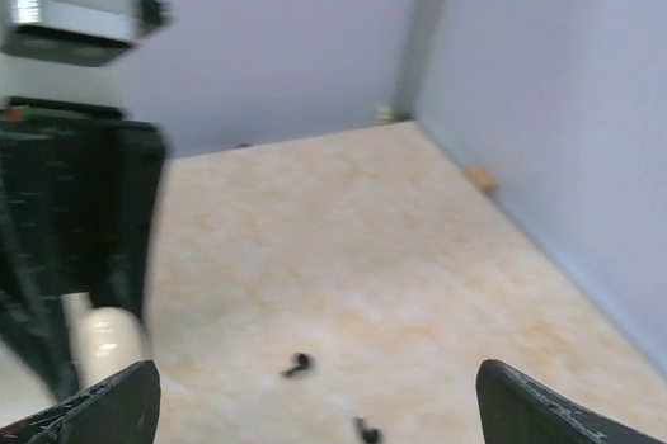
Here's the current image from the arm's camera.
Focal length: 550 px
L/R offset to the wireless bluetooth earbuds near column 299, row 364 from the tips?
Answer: Left by 28 millimeters.
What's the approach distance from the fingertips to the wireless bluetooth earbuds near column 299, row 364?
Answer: 212 millimeters.
